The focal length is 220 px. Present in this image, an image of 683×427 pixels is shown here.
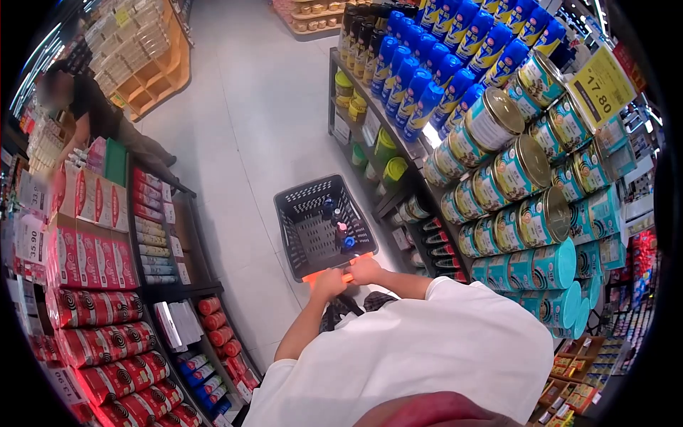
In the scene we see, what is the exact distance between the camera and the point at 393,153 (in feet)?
3.32

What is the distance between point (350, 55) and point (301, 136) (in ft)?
4.31

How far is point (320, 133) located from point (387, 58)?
55.72 inches

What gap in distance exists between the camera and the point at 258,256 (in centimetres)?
146.7

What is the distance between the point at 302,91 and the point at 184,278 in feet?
6.16

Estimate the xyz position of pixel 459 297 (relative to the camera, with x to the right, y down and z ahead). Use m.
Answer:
(0.197, 0.154, 0.285)

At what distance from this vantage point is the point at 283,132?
2.06 meters

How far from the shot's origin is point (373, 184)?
54.60 inches

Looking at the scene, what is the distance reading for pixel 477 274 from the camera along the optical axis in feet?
2.03

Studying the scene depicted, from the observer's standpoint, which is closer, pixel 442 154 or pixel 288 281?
pixel 442 154

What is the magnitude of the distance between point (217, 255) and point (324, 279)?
1.21 metres

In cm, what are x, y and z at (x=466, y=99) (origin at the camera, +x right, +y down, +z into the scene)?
(42.1, -32.7, 56.3)

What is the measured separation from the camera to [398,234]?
4.376 ft

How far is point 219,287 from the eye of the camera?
1.33m

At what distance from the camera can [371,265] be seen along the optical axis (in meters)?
0.68

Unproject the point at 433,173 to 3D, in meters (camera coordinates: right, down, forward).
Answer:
(0.344, -0.096, 0.717)

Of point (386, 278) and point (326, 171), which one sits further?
point (326, 171)

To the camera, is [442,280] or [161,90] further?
[161,90]

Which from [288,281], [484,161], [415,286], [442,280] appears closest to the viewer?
[442,280]

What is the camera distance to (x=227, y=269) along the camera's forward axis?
1418 mm

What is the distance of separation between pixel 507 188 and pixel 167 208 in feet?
5.34

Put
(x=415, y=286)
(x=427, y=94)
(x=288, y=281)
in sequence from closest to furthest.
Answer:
(x=415, y=286) → (x=427, y=94) → (x=288, y=281)

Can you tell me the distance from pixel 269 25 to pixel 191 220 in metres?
2.56
